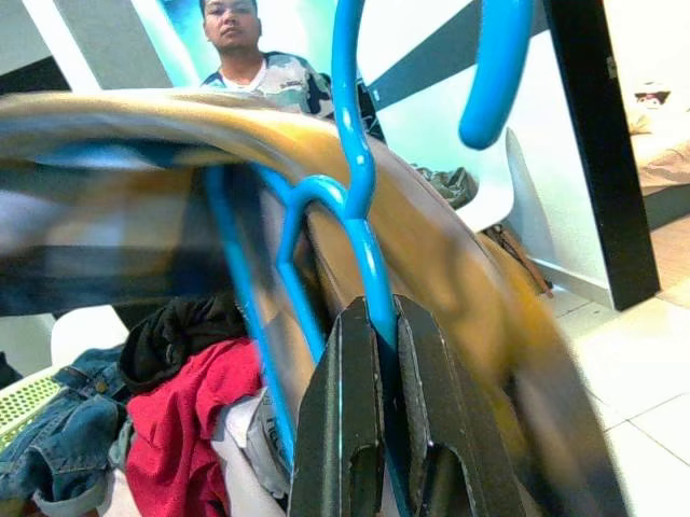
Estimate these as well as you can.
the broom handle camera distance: no broom handle in this image
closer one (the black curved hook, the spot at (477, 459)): no black curved hook in this image
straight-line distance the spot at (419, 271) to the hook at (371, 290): 33 mm
